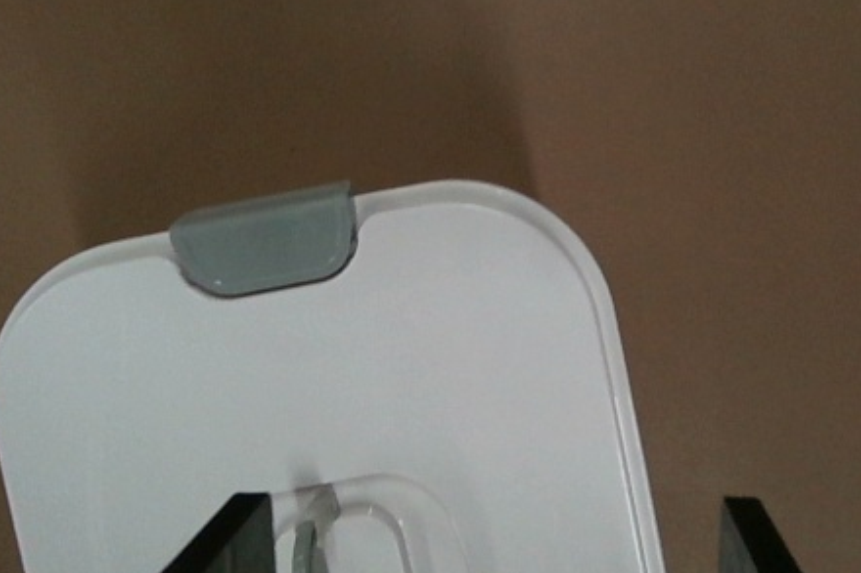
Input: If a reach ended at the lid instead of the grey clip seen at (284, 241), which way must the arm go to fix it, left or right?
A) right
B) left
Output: B
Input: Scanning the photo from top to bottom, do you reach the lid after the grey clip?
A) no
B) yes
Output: B
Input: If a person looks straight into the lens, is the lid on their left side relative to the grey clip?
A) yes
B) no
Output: A
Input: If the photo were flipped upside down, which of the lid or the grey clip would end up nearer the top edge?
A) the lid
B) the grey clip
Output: A
